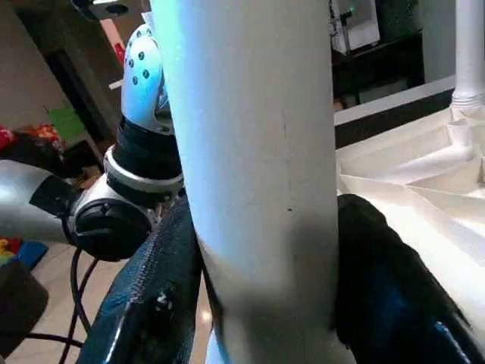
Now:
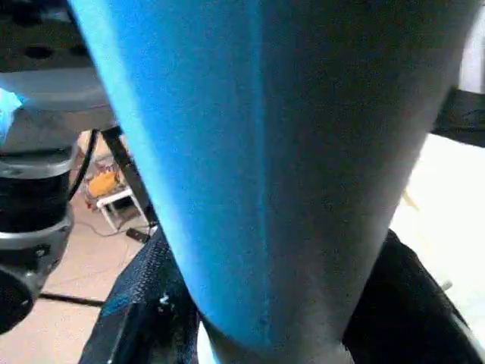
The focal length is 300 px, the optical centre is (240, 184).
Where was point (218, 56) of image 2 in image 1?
out of view
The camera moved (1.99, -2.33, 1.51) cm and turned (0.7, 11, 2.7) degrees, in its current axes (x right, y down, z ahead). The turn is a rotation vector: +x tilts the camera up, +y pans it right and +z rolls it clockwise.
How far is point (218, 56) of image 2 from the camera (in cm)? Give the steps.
Match in image 1: out of view, so can't triangulate
Depth ≈ 3.6 cm
